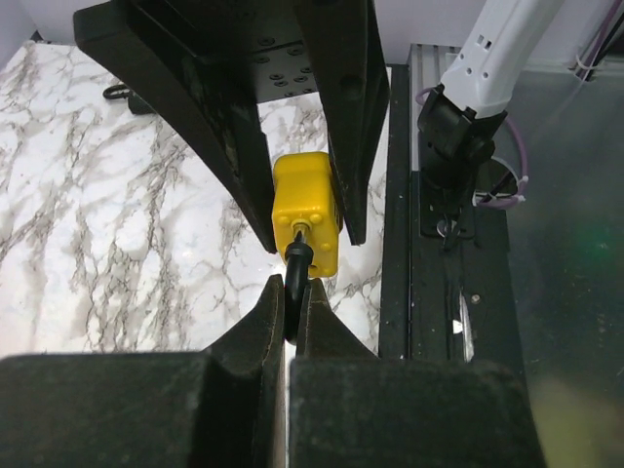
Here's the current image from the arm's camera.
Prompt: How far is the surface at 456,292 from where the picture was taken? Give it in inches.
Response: 18.2 inches

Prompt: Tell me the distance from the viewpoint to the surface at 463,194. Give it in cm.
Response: 51.9 centimetres

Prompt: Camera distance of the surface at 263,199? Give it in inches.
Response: 7.2 inches

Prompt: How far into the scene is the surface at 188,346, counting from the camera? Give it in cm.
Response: 43.3 centimetres

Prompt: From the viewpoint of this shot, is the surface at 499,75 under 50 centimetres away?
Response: yep

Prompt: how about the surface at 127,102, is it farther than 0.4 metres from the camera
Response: yep

